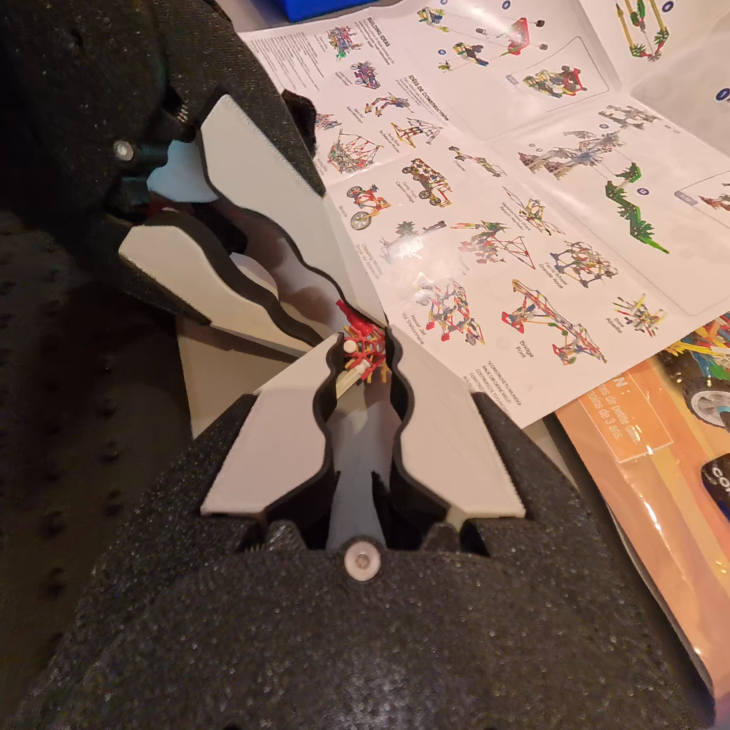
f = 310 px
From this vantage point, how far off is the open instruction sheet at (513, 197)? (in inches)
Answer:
8
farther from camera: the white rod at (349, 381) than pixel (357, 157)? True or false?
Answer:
false
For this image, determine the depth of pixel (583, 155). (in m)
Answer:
0.22
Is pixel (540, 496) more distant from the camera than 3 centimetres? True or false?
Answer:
true
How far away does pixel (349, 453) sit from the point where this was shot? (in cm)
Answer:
15
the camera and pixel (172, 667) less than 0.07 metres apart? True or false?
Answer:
true
